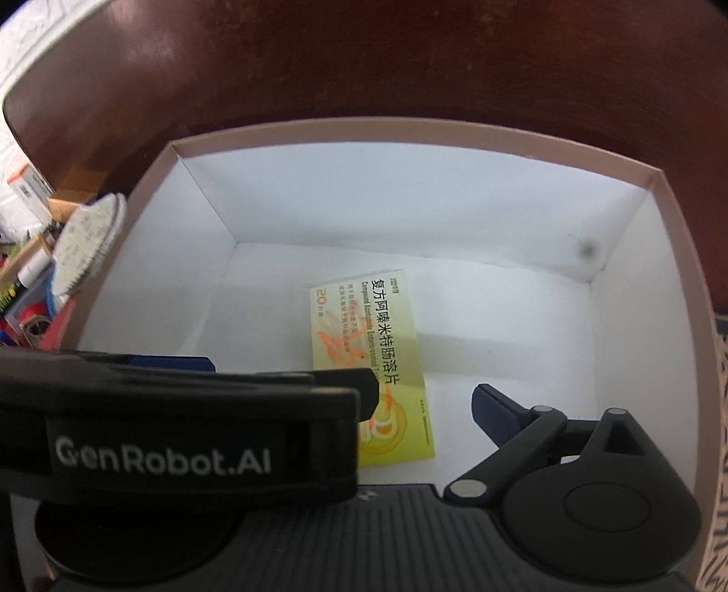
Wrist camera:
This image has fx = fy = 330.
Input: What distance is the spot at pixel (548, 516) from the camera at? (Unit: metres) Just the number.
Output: 0.042
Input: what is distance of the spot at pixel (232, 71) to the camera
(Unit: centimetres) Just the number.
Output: 16.7
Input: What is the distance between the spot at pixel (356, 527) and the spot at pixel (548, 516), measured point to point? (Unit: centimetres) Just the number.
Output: 3.3
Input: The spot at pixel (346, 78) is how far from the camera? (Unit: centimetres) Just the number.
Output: 16.6
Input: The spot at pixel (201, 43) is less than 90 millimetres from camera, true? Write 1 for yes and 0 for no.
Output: 0
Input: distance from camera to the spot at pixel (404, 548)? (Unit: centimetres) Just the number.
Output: 4.0
